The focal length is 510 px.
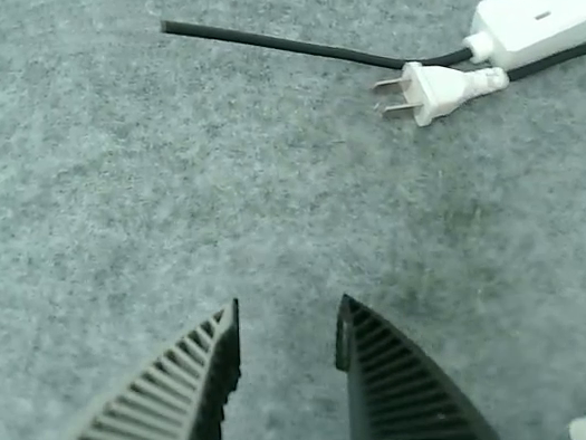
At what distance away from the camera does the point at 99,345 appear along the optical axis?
14.9cm

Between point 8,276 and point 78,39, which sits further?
point 78,39

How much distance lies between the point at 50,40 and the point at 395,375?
0.542 ft

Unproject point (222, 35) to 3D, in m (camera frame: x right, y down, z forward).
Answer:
(-0.025, -0.065, 0.180)

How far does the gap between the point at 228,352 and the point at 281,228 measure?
0.187ft

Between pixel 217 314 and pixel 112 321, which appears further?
pixel 112 321

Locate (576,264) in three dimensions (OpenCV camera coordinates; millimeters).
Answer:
(88, 14, 158)

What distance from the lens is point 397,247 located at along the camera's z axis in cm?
15.9

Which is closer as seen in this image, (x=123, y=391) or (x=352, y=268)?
(x=123, y=391)

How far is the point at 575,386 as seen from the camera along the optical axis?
0.489 ft

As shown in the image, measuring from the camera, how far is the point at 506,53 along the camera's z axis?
0.529 ft

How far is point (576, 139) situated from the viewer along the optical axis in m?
0.169

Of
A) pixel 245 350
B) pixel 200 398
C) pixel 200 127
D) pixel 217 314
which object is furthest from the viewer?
pixel 200 127

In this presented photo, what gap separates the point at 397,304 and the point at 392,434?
0.072 m

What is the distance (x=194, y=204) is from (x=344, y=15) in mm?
87

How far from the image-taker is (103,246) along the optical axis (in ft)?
0.519

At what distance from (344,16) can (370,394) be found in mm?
137

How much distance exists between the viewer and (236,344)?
117 millimetres

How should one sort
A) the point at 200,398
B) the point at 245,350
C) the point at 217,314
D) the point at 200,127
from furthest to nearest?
the point at 200,127 > the point at 245,350 > the point at 217,314 > the point at 200,398

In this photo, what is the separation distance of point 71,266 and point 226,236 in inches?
1.89

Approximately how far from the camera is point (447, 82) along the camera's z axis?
0.513 ft

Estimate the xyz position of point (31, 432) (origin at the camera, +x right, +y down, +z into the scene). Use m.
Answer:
(-0.073, 0.059, 0.141)

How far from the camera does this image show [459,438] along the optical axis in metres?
0.082
